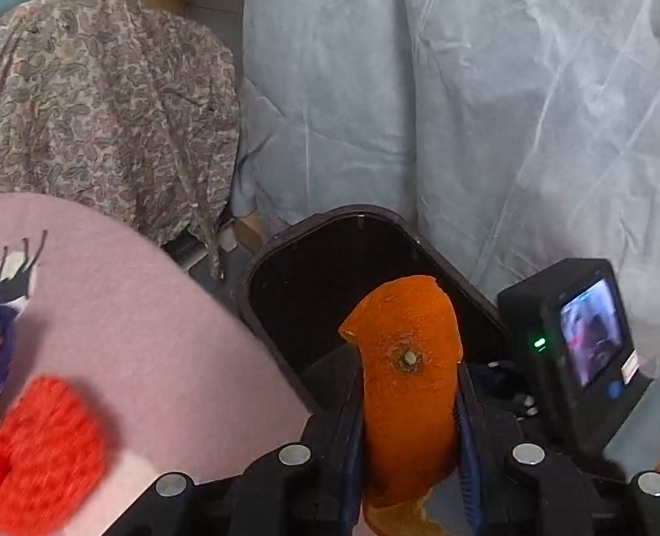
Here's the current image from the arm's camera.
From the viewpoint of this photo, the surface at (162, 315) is 8.5 inches away.
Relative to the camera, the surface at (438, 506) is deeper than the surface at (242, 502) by 0.9 inches.
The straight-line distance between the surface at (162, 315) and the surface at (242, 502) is 6.7 inches.
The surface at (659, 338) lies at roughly 11.9 inches from the camera.
